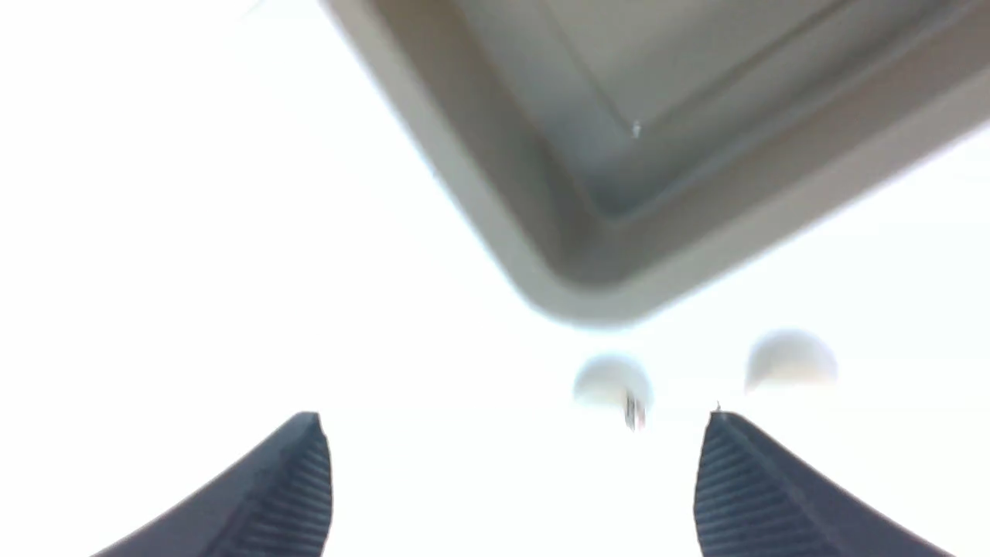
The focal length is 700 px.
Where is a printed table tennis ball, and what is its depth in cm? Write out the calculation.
Position in the image: (792, 360)
Opposite edges: (787, 329), (791, 386)
Apparent size = sqrt((791 - 787)**2 + (386 - 329)**2) = 57 px
Real size ~ 2.4 cm
Depth = focal length * real size / apparent size = 700 * 2.4 / 57 = 29.5 cm
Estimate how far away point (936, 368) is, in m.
0.285
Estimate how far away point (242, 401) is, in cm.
35.3
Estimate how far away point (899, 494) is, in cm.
29.2
